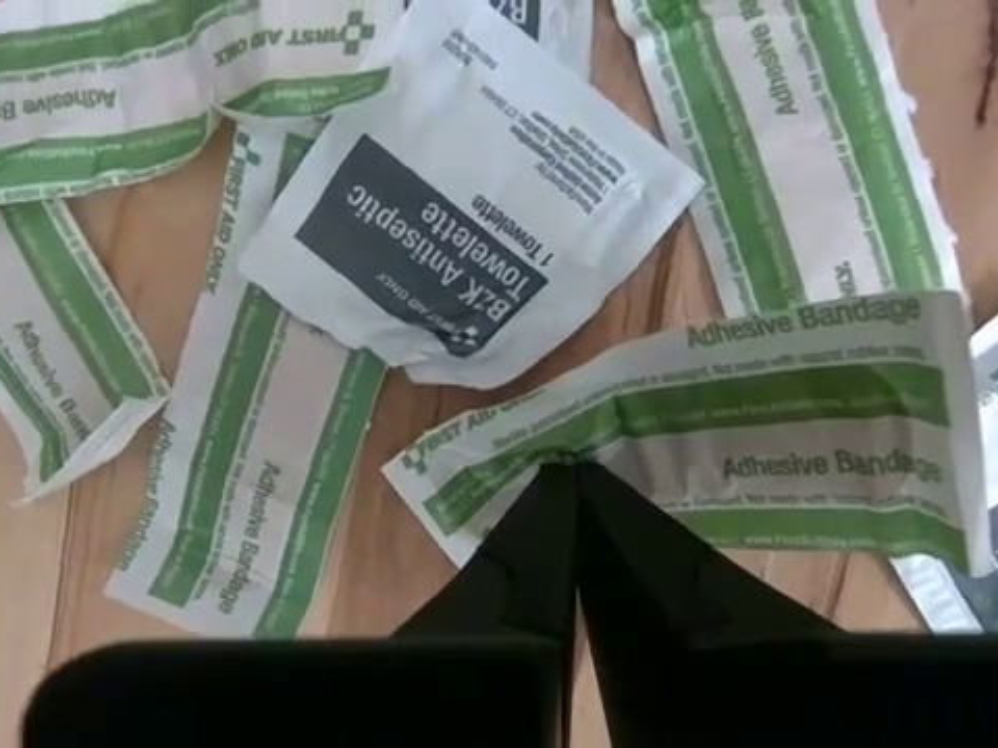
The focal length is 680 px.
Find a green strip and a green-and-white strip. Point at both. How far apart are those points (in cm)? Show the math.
Green strip: pixel (849, 65), depth ≈ 8.1 cm
Green-and-white strip: pixel (780, 100), depth ≈ 8.2 cm
Offset in the image plane ≈ 0.9 cm
Depth offset = 8.2 - 8.1 = 0.1 cm
Total distance = √(offset in the image plane² + depth offset²) = √(0.9² + 0.1²) = 0.9 cm
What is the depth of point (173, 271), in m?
0.09
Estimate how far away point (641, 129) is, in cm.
8.4
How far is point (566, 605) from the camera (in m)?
0.06
